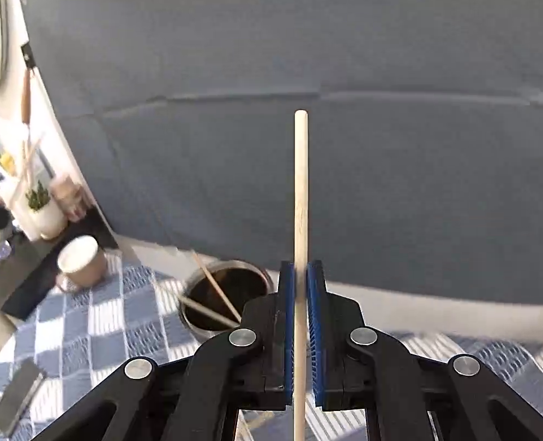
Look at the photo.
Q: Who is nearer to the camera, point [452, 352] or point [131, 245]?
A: point [452, 352]
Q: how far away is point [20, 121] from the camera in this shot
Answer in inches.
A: 21.3
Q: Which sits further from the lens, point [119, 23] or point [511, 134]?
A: point [119, 23]
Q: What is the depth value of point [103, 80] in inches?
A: 17.5
